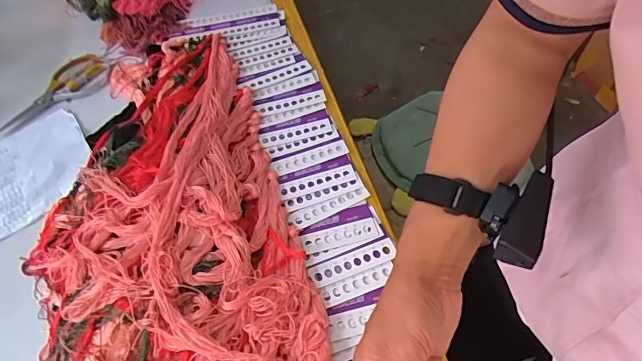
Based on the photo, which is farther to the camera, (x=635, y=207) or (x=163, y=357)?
(x=163, y=357)

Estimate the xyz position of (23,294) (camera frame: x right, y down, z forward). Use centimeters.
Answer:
(-39.9, 15.4, 57.6)

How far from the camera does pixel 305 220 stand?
0.59 meters

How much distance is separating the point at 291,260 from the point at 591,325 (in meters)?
0.33

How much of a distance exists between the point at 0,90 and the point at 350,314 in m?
0.83

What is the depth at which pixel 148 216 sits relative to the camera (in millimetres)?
567

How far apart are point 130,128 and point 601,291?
0.64m

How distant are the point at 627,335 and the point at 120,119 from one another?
2.390 ft

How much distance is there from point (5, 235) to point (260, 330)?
436 mm

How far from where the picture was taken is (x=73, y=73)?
821 mm

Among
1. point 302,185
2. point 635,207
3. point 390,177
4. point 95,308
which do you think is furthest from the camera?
point 390,177

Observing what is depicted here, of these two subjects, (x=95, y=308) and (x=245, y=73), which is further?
(x=245, y=73)

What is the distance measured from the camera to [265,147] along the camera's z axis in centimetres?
67.6

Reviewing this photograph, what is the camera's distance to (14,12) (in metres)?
1.13

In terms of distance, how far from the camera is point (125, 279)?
51.7cm

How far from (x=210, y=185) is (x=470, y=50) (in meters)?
0.38

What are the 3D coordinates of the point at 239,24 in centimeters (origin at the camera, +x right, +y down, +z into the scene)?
(-16.8, -32.3, 88.8)

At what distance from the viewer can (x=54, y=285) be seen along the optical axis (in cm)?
56.2

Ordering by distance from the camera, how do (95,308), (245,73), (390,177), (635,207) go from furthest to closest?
(390,177) > (245,73) > (95,308) > (635,207)

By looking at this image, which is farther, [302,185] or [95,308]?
[302,185]

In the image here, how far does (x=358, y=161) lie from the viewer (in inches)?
25.82

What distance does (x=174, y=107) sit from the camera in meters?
0.69

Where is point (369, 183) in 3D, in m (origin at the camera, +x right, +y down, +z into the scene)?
(0.070, 0.005, 0.620)
